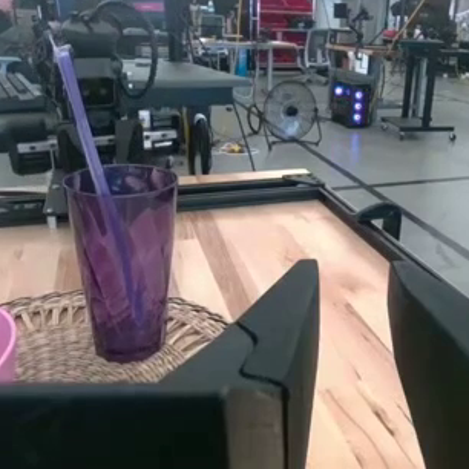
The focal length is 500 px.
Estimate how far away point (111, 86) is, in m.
0.558
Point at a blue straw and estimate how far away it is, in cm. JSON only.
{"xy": [97, 164], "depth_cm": 37.4}
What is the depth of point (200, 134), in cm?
153.8
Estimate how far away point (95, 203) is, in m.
0.363
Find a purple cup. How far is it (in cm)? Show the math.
Location: (127, 313)
Edges: (120, 166), (120, 360)
Size in pixels = 360 - 166 = 194 px
Physical size: about 16.6 cm
Distance = focal length * physical size / size in pixels = 500 * 16.6 / 194 = 42.8 cm
